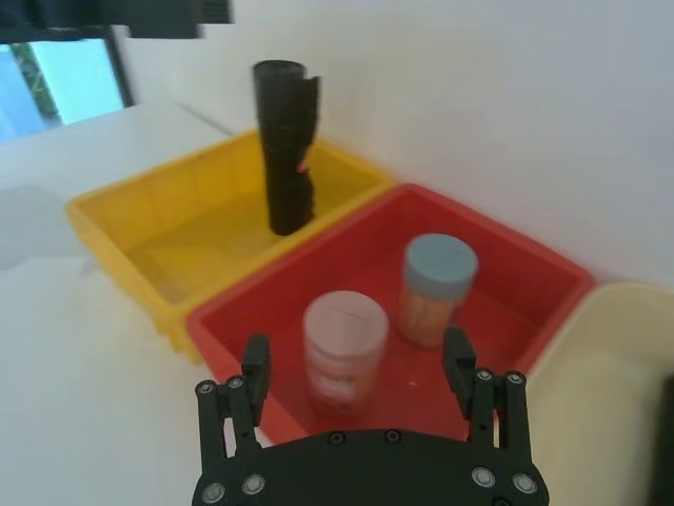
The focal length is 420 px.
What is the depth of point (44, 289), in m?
0.379
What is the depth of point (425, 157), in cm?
39.5
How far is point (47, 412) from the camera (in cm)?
30.1
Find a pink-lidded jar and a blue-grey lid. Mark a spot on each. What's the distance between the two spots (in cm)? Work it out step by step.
Pink-lidded jar: at (344, 322), depth ≈ 24.5 cm
Blue-grey lid: at (440, 264), depth ≈ 28.6 cm
Difference across the image ≈ 7.4 cm
Depth difference = 28.6 - 24.5 = 4.1 cm
Straight-line distance = sqrt(difference across the image^2 + depth difference^2) = sqrt(7.4^2 + 4.1^2) = 8.5 cm
